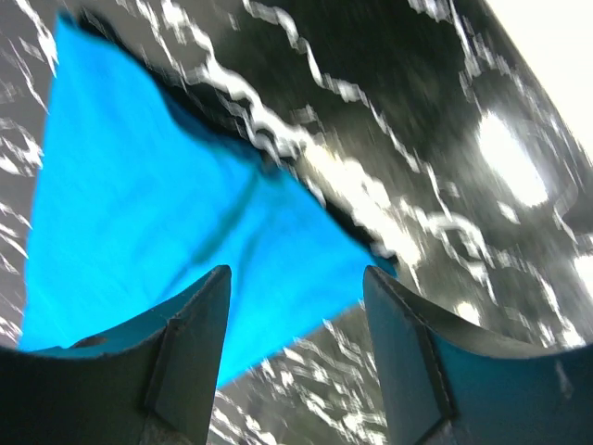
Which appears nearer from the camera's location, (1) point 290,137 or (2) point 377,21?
(2) point 377,21

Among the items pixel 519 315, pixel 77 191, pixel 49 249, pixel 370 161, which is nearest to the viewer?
pixel 370 161

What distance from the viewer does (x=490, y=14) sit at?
126 mm

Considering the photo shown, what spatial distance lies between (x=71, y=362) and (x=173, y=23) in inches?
6.30

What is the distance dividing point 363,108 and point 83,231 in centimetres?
22.7

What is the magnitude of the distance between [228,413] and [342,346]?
0.223m

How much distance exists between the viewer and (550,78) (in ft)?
0.433

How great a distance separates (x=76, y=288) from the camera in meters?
0.327

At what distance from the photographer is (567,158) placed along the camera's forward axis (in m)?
0.147

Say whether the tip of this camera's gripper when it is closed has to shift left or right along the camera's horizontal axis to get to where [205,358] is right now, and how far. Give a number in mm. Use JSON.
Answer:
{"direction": "left", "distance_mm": 27}

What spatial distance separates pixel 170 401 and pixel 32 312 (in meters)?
0.408

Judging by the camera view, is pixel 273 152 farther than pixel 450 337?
Yes

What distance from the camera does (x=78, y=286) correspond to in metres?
0.323

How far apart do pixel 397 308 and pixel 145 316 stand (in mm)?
66

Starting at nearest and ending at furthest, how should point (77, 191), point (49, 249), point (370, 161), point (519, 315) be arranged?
point (370, 161)
point (519, 315)
point (77, 191)
point (49, 249)

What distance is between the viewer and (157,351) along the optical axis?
0.241 feet

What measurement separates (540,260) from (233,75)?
0.174 meters

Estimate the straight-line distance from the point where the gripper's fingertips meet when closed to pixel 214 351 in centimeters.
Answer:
4.5

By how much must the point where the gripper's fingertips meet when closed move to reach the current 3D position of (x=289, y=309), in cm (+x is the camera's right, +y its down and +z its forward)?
(-0.6, 3.9, 10.6)

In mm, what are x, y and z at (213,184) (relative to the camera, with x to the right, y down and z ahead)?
(-49, -24, 207)

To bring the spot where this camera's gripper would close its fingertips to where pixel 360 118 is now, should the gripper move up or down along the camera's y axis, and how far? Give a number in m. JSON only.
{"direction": "up", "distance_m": 0.068}

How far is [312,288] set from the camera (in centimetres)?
23.6

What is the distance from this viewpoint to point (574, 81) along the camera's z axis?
13.1 cm

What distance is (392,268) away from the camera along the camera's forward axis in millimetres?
209

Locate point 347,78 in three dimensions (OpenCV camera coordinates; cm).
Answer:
(2.0, -6.3, 15.3)

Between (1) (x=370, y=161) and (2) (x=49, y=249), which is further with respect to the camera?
(2) (x=49, y=249)

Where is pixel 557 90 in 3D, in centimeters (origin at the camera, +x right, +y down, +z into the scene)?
(9.6, -5.1, 13.4)
